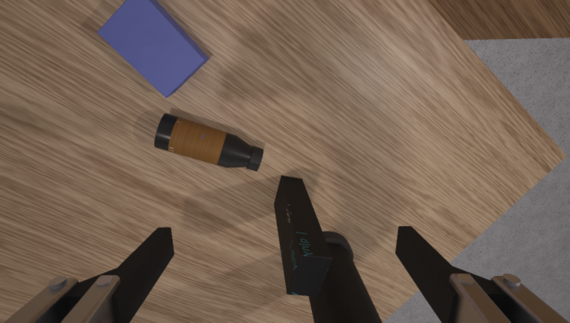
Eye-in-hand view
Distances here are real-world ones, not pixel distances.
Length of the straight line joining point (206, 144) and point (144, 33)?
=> 0.122 m.
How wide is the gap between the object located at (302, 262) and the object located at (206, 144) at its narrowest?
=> 0.039 m.
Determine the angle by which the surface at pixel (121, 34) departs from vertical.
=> 90 degrees.
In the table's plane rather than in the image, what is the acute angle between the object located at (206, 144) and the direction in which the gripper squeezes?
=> 21 degrees.
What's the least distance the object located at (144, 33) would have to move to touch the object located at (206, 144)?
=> 0.021 m.
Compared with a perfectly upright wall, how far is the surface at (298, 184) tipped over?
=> 0 degrees.
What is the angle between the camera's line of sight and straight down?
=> 24 degrees.
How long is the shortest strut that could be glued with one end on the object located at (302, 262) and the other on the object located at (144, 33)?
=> 0.168 m.
